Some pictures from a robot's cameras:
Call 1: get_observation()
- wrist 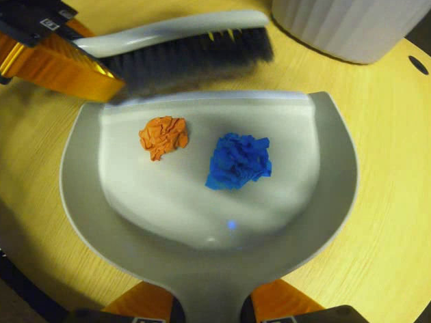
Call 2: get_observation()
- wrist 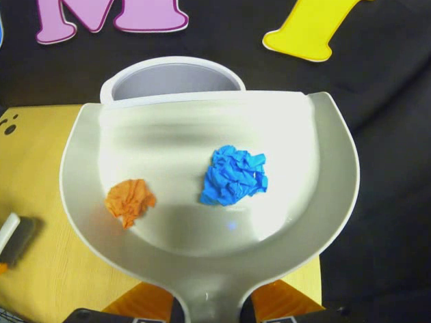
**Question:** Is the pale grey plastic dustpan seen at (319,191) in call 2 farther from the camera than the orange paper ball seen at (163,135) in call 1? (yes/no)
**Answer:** No.

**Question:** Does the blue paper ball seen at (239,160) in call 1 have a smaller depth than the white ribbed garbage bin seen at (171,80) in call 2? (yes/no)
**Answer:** Yes.

